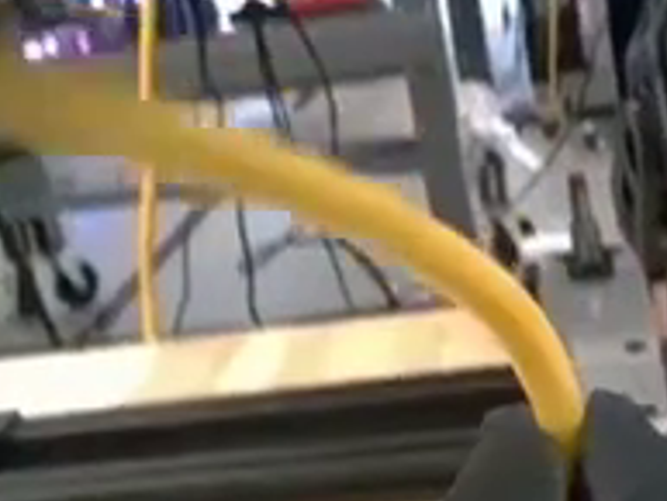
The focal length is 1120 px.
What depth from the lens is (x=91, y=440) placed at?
0.49 metres

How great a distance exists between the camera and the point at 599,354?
454 millimetres

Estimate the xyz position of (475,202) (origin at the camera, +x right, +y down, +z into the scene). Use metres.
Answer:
(0.272, -0.091, 2.101)

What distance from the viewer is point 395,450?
17.12 inches

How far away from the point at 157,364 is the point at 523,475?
0.52 meters

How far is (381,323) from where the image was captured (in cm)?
59.2

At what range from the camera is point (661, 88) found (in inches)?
13.73

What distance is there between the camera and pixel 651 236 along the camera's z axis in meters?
0.38

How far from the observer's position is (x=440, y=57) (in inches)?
76.56

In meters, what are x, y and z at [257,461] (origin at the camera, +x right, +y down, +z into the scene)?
(-0.029, 0.084, 0.450)

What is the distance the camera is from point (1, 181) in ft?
8.54

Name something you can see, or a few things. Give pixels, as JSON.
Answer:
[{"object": "yellow cord", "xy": [554, 399]}]
